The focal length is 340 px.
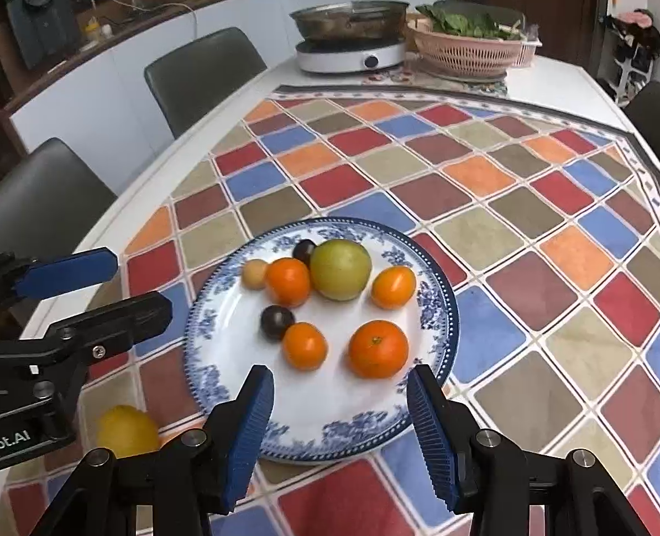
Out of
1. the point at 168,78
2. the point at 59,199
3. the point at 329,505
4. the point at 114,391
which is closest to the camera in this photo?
the point at 329,505

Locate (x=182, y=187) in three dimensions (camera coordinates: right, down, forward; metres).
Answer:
(-0.206, -0.114, 0.438)

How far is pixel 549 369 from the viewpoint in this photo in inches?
8.25

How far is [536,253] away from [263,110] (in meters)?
0.508

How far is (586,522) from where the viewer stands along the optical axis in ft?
0.133

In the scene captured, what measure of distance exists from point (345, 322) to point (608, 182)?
15.90 inches

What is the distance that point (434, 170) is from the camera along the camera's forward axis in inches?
14.91

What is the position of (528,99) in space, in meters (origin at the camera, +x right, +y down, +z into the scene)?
(0.369, -0.323, 0.507)

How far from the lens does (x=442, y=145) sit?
41.3cm

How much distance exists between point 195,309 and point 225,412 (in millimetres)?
208

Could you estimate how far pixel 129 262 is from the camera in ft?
1.164

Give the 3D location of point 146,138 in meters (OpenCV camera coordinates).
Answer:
(-0.625, -0.444, 0.984)

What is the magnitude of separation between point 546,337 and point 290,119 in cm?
48.2

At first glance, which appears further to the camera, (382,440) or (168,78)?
(168,78)

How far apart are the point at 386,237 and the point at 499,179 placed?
17.7cm

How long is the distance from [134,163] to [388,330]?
1.091 meters

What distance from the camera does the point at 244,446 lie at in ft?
0.271

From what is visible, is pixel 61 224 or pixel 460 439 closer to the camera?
pixel 460 439

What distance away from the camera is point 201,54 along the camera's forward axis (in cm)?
72.8

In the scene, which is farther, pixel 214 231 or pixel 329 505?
pixel 214 231

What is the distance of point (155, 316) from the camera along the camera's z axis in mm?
119

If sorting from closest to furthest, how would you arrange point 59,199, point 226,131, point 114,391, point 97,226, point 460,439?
point 460,439
point 114,391
point 97,226
point 226,131
point 59,199

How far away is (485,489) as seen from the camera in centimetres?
5.9
